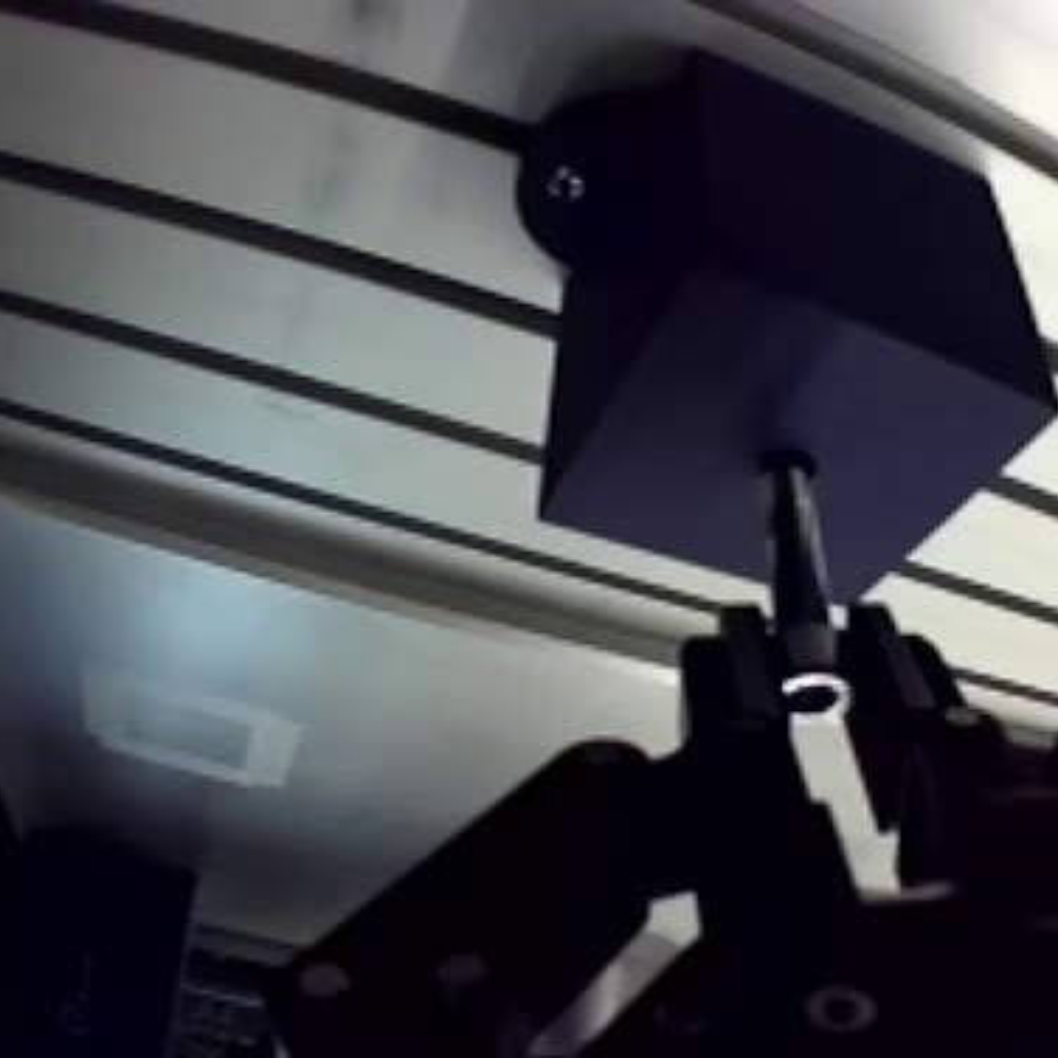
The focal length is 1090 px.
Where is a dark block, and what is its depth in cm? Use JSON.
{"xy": [814, 324], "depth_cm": 17.1}
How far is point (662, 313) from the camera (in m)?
0.17
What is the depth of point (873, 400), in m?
0.18
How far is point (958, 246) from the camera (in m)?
0.20
